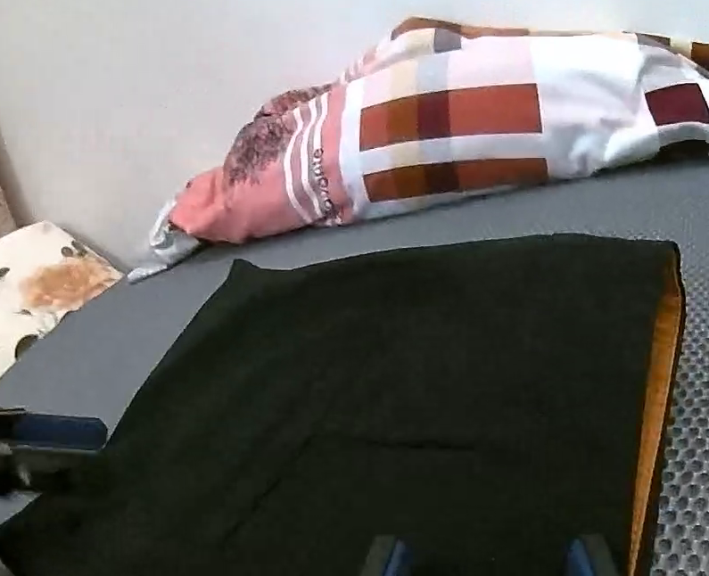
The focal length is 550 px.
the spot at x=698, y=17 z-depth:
47.4 cm
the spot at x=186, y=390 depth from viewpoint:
27.1 cm
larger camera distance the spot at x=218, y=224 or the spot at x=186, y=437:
the spot at x=218, y=224
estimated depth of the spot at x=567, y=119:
44.5 cm
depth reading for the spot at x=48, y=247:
98.2 cm
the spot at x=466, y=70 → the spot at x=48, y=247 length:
86.9 cm
